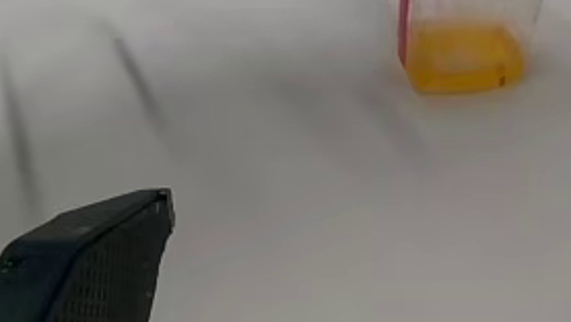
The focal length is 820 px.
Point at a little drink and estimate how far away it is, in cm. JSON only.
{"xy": [458, 56], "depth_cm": 35.0}
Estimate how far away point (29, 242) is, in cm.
7.7
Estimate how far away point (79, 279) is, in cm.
7.2
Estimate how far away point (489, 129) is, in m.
0.336
